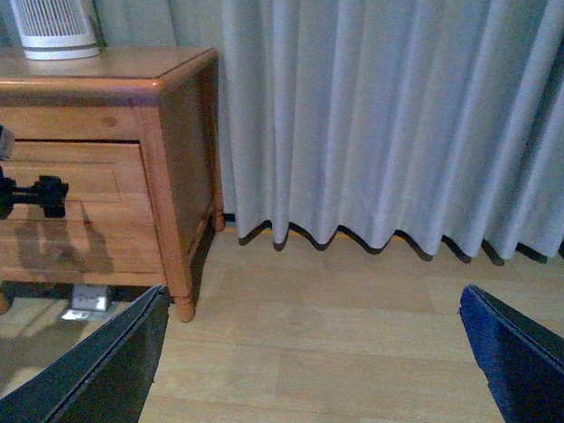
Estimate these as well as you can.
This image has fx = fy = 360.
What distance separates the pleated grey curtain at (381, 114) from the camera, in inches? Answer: 33.0 in
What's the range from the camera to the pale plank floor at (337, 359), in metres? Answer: 0.711 m
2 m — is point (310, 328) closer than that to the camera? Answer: yes
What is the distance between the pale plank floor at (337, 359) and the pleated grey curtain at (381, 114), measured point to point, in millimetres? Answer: 550 mm
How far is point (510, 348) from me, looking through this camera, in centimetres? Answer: 8.1 cm
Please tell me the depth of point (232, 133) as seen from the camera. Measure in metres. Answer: 0.849 m
